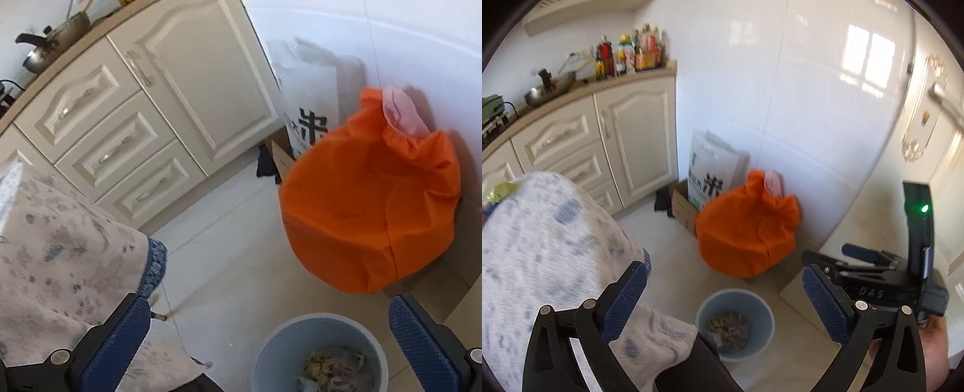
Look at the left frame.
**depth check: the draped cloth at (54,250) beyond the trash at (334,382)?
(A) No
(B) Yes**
A

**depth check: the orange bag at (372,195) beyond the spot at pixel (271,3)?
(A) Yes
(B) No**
B

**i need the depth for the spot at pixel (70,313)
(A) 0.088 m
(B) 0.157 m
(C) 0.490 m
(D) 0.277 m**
D

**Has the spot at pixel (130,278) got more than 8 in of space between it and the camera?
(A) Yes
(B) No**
A

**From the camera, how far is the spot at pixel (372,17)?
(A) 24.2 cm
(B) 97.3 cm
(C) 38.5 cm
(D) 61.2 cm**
C

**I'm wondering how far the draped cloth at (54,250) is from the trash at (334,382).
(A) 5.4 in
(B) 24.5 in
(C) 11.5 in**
B

